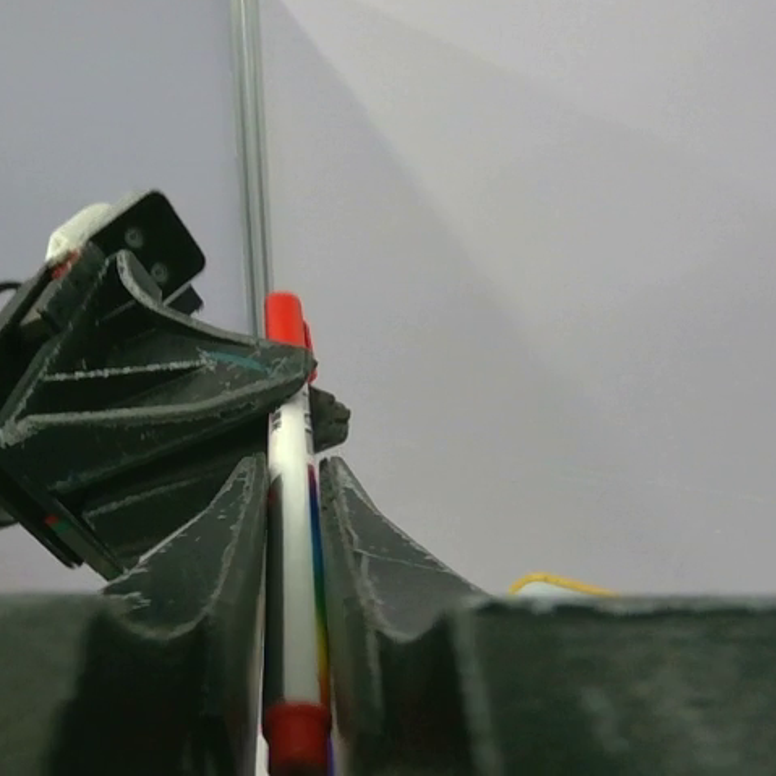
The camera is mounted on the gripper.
The gap from the gripper tips to the marker @ 297,720 is around 6.7 cm.
